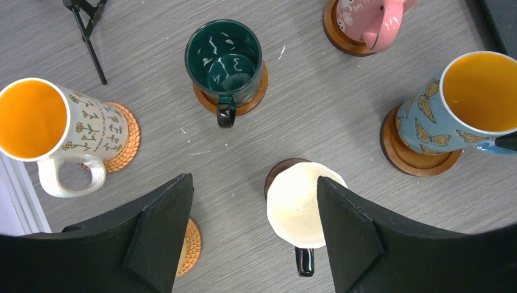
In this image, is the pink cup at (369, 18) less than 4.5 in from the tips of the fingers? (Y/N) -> N
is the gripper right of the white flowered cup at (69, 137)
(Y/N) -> Y
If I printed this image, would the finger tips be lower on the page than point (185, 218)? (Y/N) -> N
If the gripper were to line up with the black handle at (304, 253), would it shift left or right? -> right
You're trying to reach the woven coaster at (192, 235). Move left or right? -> left
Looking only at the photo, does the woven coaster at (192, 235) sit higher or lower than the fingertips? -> lower
